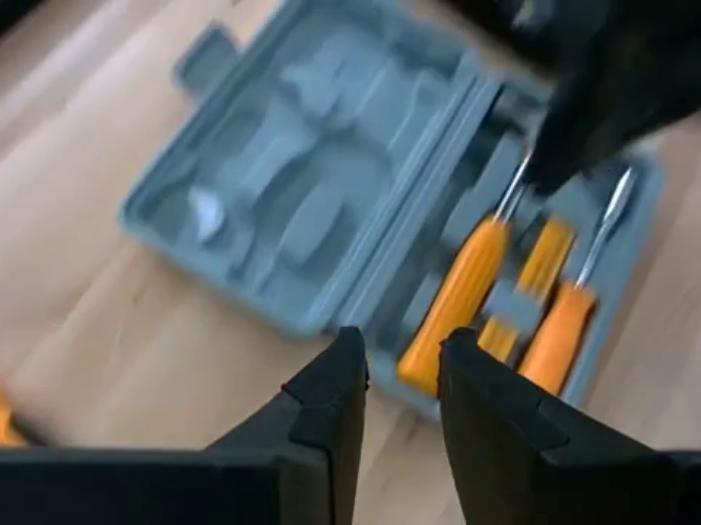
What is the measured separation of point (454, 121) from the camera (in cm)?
27.3

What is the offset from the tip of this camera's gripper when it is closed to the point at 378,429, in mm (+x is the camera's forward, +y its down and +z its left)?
(136, 67, -4)

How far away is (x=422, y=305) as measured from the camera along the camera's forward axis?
0.824ft

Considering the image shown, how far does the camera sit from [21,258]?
249 millimetres

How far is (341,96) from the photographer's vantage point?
0.279m

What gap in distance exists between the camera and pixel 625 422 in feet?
0.861

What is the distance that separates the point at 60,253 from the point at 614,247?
1.002ft

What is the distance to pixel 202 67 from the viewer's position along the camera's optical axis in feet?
0.888

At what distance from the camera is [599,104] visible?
0.633ft

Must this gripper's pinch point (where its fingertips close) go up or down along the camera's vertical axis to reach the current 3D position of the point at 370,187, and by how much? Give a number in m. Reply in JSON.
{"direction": "up", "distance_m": 0.063}

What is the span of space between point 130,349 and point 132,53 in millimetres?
178

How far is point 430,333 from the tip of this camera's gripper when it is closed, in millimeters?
141

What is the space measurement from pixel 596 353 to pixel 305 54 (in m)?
0.244

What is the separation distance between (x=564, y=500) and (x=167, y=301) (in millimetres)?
235

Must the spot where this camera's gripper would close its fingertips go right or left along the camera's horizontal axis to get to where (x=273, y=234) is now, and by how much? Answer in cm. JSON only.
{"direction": "left", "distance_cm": 5.1}

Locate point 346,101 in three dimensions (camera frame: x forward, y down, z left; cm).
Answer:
(27.9, -9.5, 0.2)

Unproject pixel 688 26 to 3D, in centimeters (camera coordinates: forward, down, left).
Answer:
(16.5, -8.3, -11.9)

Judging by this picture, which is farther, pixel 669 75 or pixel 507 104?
pixel 507 104

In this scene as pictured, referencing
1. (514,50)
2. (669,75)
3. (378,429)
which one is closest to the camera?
(669,75)

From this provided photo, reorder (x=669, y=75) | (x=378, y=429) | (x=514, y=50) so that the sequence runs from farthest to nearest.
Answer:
1. (x=514, y=50)
2. (x=378, y=429)
3. (x=669, y=75)

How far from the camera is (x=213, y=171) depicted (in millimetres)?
263

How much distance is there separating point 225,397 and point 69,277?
0.343 ft

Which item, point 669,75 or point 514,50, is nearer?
point 669,75

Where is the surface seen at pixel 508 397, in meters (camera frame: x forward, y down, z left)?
(0.071, 0.020, -0.024)

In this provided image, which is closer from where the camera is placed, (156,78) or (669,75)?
(669,75)

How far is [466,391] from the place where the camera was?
0.078m

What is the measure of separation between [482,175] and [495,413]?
226mm
